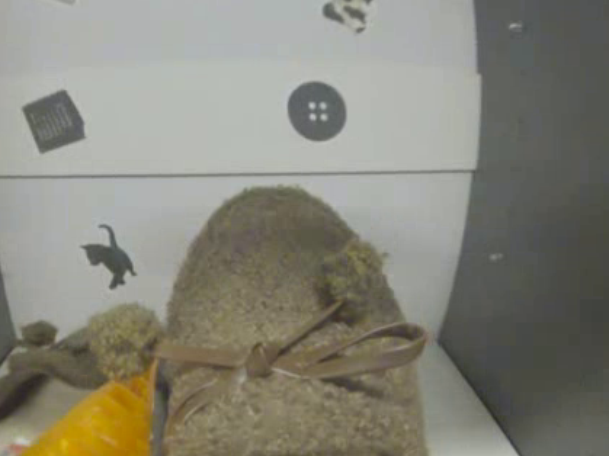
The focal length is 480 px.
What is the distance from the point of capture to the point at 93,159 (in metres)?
0.282

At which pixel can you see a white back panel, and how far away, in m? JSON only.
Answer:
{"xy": [227, 12], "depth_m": 0.270}

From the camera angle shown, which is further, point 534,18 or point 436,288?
point 436,288

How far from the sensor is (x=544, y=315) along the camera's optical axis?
251 mm

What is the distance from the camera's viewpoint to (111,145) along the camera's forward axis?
0.282 metres

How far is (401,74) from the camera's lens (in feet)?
0.987

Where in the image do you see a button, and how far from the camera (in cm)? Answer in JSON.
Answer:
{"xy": [317, 111], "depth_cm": 29.9}

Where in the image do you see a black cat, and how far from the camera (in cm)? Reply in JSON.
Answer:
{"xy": [109, 256], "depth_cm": 30.6}

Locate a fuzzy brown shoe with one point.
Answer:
(285, 331)

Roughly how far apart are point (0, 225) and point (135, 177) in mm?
110

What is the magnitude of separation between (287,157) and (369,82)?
80 millimetres

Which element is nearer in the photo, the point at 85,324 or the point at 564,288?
the point at 564,288

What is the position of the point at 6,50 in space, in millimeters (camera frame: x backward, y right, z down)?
(-249, -191, -136)

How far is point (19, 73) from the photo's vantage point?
0.256 meters

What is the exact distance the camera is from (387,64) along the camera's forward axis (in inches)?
11.72

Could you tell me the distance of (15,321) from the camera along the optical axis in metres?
0.314

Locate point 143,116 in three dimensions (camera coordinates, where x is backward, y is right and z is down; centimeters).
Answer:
(-28.0, -10.0, -8.1)

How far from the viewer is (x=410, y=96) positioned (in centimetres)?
30.6

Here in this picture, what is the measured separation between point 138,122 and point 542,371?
1.001 feet

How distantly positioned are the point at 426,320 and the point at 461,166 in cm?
13.7
